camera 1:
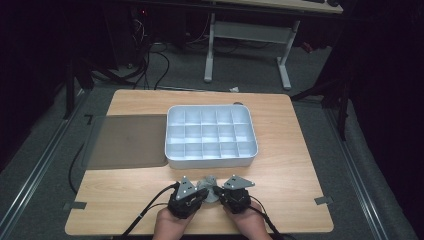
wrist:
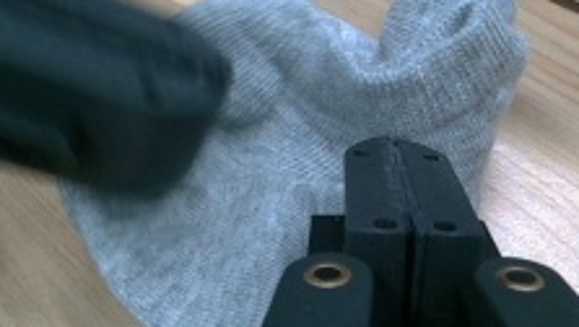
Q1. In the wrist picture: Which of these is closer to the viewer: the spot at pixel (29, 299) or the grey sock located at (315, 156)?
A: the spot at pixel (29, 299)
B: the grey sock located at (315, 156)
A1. B: the grey sock located at (315, 156)

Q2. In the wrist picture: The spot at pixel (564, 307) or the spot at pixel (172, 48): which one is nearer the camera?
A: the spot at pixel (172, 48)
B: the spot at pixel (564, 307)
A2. B: the spot at pixel (564, 307)

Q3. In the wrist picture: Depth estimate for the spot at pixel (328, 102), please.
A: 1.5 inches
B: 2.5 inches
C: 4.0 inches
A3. C: 4.0 inches

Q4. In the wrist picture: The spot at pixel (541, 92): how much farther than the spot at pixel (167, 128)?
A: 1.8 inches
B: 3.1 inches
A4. A: 1.8 inches

